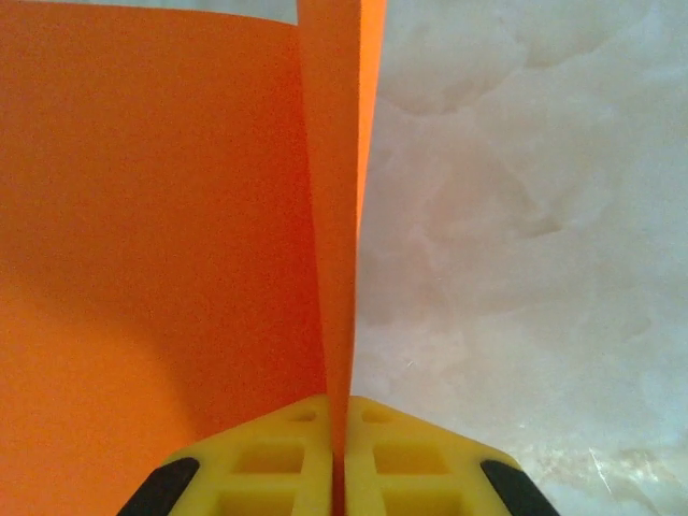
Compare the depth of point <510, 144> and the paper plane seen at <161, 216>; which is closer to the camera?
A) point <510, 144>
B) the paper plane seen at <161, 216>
A) point <510, 144>
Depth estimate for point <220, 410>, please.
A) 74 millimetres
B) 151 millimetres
B) 151 millimetres
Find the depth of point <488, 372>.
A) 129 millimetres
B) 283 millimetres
A) 129 millimetres
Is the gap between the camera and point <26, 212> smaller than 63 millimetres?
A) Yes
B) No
B) No
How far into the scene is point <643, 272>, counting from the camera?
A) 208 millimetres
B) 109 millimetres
B) 109 millimetres
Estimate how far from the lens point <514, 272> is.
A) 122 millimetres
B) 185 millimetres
A) 122 millimetres
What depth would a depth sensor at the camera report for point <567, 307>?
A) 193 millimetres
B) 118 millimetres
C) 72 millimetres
B) 118 millimetres
